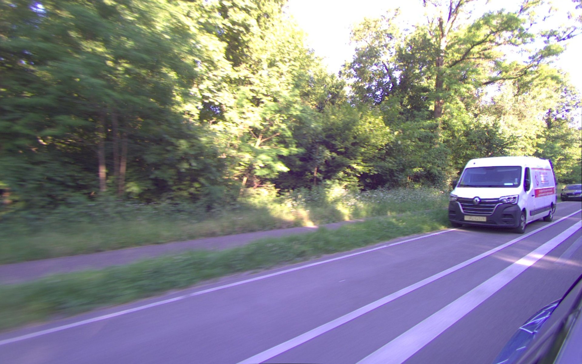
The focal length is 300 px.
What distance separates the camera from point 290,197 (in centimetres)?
1250

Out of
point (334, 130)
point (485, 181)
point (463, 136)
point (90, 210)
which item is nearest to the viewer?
point (90, 210)

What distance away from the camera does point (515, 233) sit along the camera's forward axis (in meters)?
8.63

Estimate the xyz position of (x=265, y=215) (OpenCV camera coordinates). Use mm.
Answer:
(-738, 1182, 10079)

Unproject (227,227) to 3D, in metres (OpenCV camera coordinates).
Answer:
(-1.80, 1.43, 9.07)

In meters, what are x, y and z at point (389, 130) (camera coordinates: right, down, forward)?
(5.98, -2.69, 17.52)

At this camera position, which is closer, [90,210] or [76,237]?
[76,237]

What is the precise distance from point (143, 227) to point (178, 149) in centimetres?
246

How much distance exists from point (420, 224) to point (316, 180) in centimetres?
703

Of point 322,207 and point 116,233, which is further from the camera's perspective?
point 322,207

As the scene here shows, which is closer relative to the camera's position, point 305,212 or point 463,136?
point 305,212

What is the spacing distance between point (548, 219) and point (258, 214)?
11.3 metres

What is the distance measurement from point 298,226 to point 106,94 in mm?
6768

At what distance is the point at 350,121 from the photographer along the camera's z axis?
51.3 feet

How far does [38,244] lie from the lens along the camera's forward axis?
6.48m

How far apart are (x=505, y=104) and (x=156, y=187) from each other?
45.2m

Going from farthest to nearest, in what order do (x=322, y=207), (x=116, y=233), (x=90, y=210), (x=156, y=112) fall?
(x=322, y=207)
(x=156, y=112)
(x=90, y=210)
(x=116, y=233)

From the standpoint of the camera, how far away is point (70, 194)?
867 centimetres

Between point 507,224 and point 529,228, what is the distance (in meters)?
1.45

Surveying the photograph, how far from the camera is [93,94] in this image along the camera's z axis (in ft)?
22.4

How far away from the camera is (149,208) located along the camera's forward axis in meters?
9.06

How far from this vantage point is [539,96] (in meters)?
41.7

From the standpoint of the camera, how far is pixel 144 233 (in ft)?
25.1
